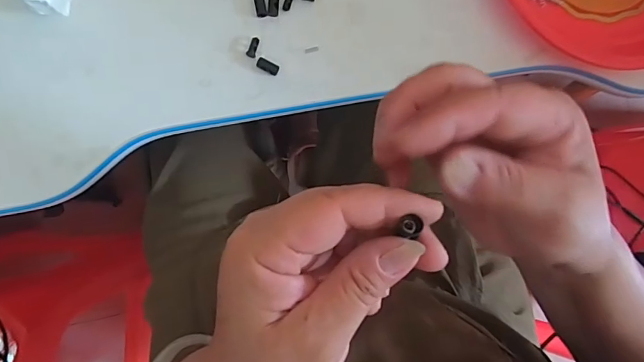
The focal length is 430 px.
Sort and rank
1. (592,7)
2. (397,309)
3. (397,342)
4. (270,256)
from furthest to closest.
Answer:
(592,7) > (397,309) > (397,342) > (270,256)

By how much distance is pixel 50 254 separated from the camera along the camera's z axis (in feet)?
2.728

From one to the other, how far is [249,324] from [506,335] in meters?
0.304

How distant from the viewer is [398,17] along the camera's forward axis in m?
0.383

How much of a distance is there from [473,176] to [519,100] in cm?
3.4

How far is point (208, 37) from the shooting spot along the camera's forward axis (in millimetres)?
366

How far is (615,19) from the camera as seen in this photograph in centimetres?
39.8

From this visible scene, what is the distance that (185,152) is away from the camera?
458 mm

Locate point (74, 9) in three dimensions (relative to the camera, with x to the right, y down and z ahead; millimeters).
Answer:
(-204, -141, 356)

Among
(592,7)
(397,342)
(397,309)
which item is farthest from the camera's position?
(592,7)

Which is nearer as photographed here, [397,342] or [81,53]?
[397,342]

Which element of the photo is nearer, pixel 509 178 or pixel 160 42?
pixel 509 178

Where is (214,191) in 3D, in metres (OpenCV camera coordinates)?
(-0.115, 0.011, 0.461)

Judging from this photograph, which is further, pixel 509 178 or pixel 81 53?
pixel 81 53

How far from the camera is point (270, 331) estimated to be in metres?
0.163

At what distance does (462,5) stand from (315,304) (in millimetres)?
318

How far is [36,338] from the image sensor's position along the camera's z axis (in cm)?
52.9

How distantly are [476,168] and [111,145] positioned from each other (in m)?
0.299

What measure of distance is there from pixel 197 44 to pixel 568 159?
0.981 feet

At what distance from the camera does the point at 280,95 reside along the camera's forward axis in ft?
1.189

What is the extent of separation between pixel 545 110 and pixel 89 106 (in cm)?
33.6

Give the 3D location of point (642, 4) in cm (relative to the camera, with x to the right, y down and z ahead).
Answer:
(30.2, -16.6, 40.7)

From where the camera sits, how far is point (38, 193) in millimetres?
342
